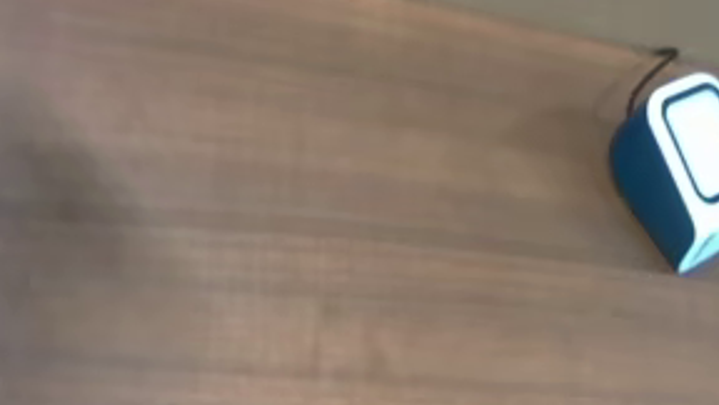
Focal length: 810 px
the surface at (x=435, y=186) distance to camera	58.0 centimetres
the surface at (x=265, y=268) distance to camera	52.2 centimetres
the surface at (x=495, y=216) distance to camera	57.7 centimetres
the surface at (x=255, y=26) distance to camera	62.7 centimetres
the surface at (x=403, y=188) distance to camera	57.5 centimetres
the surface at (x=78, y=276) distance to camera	49.7 centimetres
